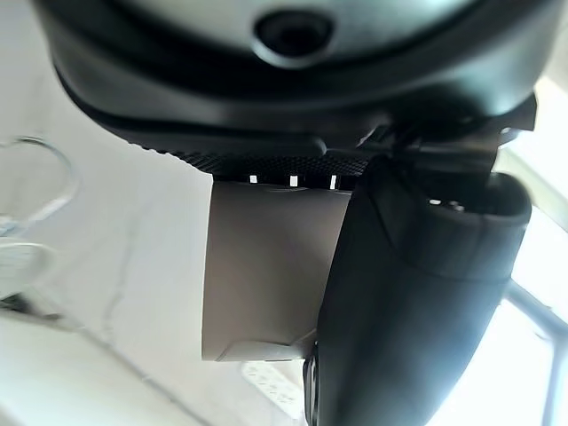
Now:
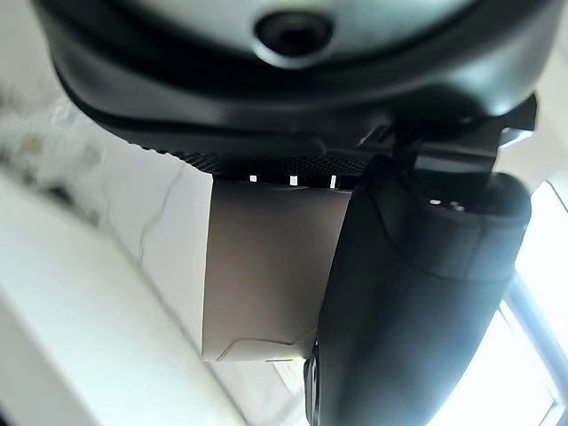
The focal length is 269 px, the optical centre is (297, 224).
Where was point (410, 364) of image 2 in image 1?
on the gripper
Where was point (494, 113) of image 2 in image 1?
on the gripper
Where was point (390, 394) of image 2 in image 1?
moved
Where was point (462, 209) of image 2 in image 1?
on the gripper
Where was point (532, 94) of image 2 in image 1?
on the gripper
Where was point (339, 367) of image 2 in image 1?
on the gripper
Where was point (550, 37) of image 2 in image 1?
on the gripper
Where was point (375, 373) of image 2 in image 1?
on the gripper
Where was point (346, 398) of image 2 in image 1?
on the gripper
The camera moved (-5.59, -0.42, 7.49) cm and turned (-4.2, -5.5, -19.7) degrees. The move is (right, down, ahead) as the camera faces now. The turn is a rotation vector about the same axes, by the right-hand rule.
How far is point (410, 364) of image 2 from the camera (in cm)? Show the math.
Same point in image 1: it moves with the camera, so can't triangulate
Depth ≈ 6.1 cm
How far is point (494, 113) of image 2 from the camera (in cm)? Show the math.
Same point in image 1: it moves with the camera, so can't triangulate
Depth ≈ 5.1 cm
